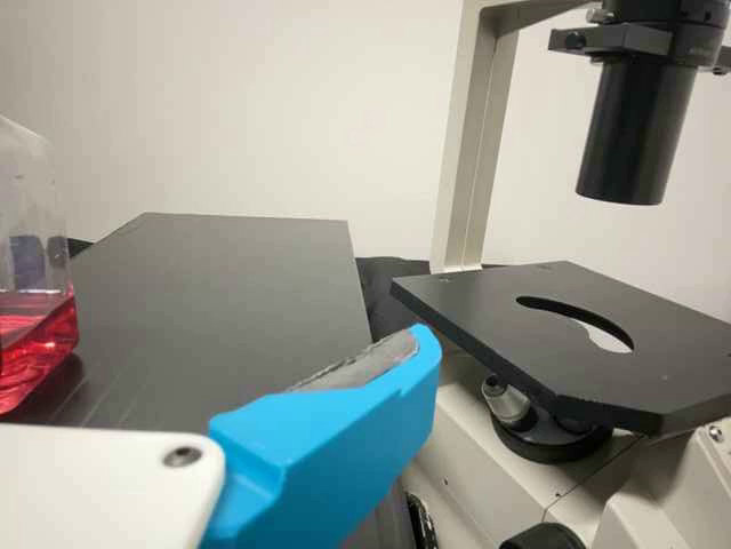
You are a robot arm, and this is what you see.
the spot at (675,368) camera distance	26 cm.
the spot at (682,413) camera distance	23 cm.
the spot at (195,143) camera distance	99 cm.
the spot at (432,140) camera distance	101 cm.
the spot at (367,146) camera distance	101 cm.
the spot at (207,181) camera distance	102 cm.
